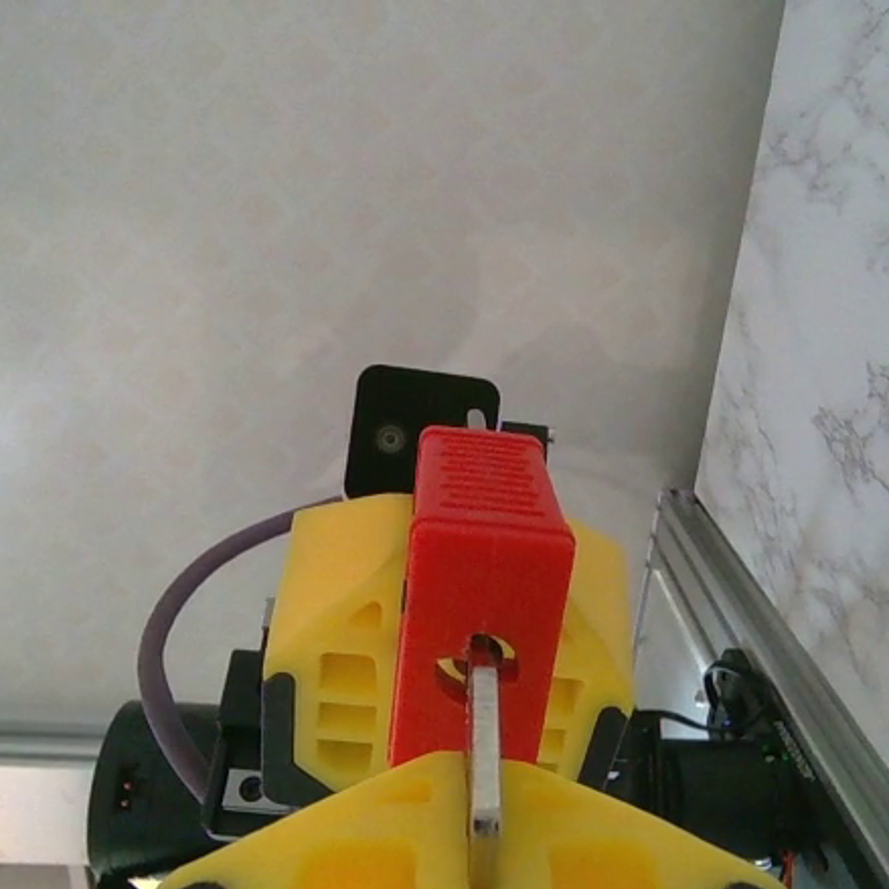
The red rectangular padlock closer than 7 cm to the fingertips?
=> yes
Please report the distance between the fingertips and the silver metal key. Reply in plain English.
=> Around 1.4 cm, I'd say.
